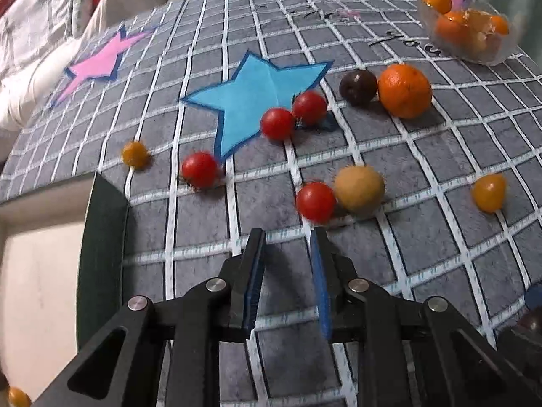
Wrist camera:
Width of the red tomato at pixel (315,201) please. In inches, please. about 0.8 inches
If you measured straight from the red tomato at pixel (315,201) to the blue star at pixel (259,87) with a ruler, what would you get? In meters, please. about 0.118 meters
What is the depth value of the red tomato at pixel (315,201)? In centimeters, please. about 12.4 centimeters
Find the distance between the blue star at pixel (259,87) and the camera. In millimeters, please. about 202 millimeters
